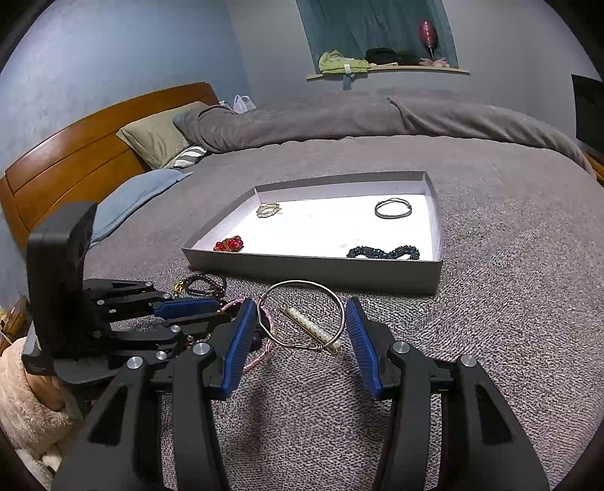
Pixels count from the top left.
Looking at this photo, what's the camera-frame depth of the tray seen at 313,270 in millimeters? 193 mm, roughly.
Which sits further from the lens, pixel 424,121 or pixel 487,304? Pixel 424,121, by depth.
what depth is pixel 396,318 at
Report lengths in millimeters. Roughly 153 mm.
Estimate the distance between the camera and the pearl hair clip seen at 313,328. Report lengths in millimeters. It's 162 mm away.
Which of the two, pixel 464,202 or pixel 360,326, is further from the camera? pixel 464,202
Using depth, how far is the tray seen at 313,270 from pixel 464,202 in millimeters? That's roughly 235 mm.
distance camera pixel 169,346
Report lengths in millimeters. About 127 mm.
